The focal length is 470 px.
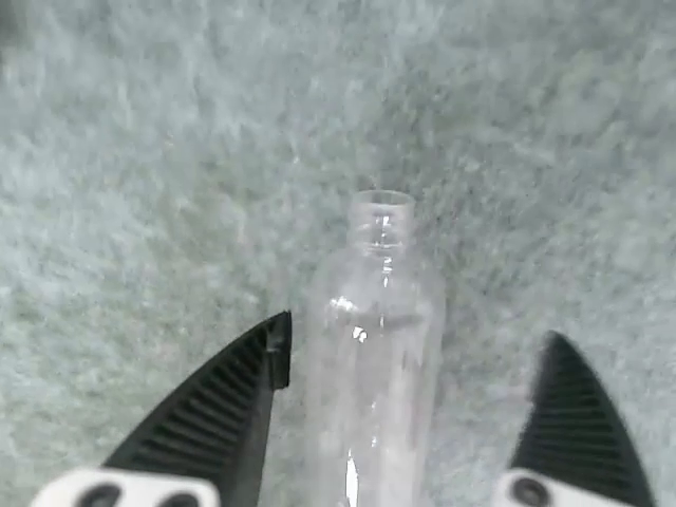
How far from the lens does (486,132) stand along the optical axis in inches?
5.85

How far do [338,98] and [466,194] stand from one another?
0.05 m

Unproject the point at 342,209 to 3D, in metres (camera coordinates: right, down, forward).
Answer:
(-0.002, -0.015, 0.158)

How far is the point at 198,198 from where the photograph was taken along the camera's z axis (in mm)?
159

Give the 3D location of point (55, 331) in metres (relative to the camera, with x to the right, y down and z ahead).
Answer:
(-0.109, 0.029, 0.179)

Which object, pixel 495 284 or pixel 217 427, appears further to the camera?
pixel 495 284

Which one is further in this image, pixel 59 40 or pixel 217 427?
pixel 59 40

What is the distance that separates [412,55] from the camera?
0.466 ft

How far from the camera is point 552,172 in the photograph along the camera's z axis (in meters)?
0.15

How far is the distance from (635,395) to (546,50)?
130 millimetres

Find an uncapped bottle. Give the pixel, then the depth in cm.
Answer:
(375, 364), 16.0 cm

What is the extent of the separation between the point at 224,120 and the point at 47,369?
0.12 meters

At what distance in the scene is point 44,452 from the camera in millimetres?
201

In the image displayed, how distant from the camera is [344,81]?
0.14m

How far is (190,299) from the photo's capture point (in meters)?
0.17

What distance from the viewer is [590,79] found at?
142 millimetres

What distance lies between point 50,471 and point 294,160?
174 millimetres
